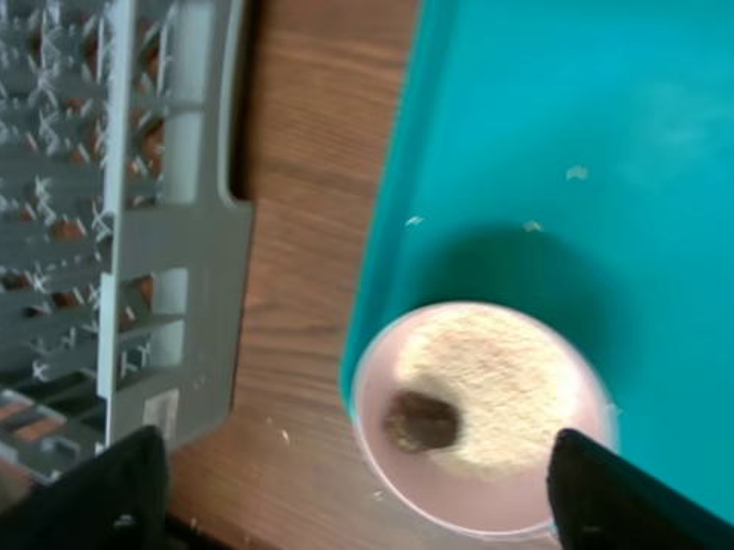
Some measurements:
Query: Depth reading at the surface at <594, 335>?
Result: 257 millimeters.
Query: Estimate the camera's range to the surface at <379, 23>.
Result: 267 millimeters.
Query: What depth does the camera see the surface at <574, 22> at?
Result: 235 millimeters.
Query: Distance from the surface at <594, 335> to the surface at <306, 486>?
Result: 211 millimeters.
Query: How far back from the lens is the surface at <306, 486>?
Result: 337 millimeters.
